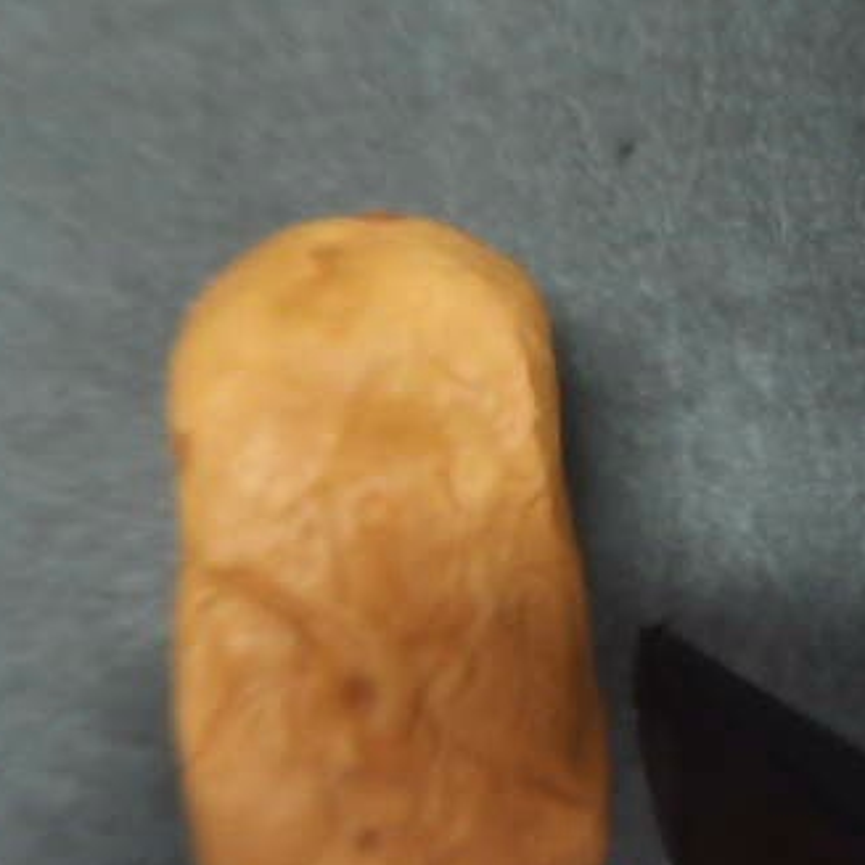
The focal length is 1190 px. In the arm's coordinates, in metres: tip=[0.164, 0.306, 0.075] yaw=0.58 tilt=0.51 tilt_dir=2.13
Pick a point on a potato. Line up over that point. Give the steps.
Potato: pixel (379, 591)
Spot straight below the gripper: (289, 672)
Error right in the picture ≈ 0.009 m
Error up in the picture ≈ 0.008 m
Picture right, in the arm's axes = (cos(yaw), sin(yaw)) = (cos(0.58), sin(0.58)) = (0.836, 0.548)
Picture up, in the arm's axes = (-sin(yaw), cos(yaw)) = (-0.548, 0.836)
Move = error right × picture right + error up × picture up = 0.009 × (0.836, 0.548) + 0.008 × (-0.548, 0.836) = (0.003, 0.012) m
Goal = tip + move = (0.164, 0.306) + (0.003, 0.012) = (0.167, 0.318) m
Distance to move = √(0.003² + 0.012²) = 0.012 m
Lined up to begin with (within 0.02 m)? 0.012 < 0.02, so yes
